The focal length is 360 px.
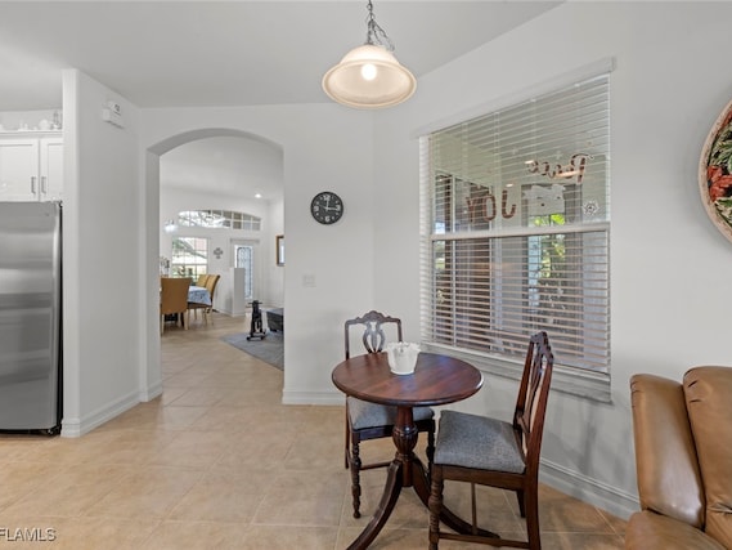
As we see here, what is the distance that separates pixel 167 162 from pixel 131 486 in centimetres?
538

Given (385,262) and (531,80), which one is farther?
(385,262)

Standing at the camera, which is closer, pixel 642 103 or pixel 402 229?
pixel 642 103

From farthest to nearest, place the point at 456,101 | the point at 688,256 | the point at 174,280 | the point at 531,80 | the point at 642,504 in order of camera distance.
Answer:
the point at 174,280 > the point at 456,101 > the point at 531,80 > the point at 688,256 > the point at 642,504

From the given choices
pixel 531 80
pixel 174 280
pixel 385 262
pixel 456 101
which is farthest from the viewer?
pixel 174 280

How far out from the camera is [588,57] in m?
1.83

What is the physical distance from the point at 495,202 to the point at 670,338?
1192mm

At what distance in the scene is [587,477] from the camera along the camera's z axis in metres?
1.85

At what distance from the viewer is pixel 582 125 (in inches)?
74.2

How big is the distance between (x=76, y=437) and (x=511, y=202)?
11.4 feet

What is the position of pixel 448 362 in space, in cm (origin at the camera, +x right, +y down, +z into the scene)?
(45, 48, 192)

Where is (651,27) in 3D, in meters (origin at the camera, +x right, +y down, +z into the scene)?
(1.33, -1.14, 1.60)

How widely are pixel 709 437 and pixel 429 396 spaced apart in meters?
0.89

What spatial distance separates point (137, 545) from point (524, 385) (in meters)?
1.92

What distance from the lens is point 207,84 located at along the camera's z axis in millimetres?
2911

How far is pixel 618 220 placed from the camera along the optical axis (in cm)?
173

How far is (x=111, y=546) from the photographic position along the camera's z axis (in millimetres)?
1627

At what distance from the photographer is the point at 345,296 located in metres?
3.19

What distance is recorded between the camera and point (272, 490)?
2003 millimetres

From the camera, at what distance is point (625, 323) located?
172 cm

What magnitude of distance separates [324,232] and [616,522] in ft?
8.88

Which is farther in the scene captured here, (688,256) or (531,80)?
(531,80)

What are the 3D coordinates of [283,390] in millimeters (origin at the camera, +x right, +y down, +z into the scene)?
(-760, 1078, 3342)
